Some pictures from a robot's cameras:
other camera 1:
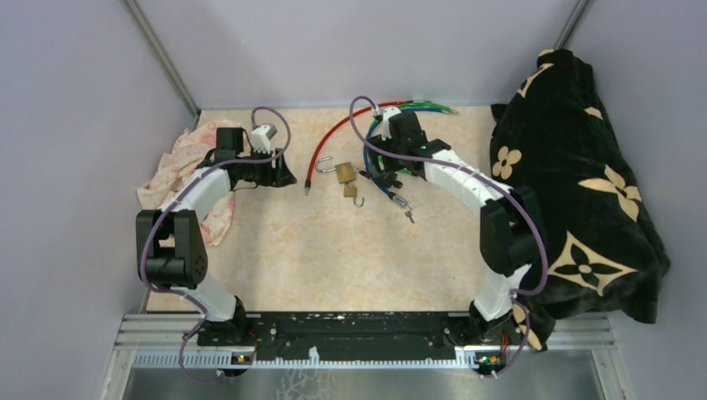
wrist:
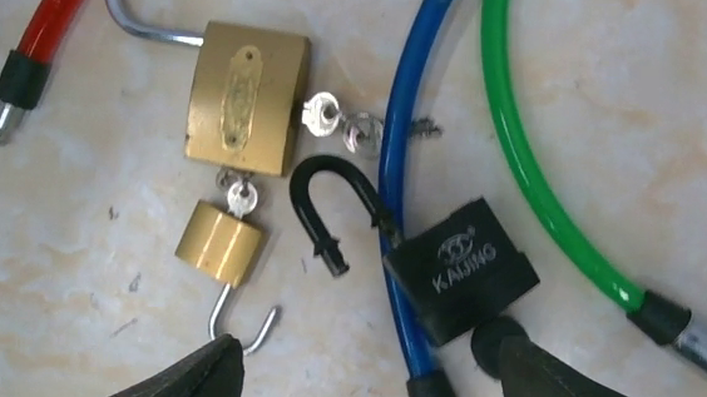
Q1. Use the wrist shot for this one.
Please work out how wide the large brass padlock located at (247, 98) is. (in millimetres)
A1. 52

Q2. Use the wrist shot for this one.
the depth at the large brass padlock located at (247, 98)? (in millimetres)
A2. 254

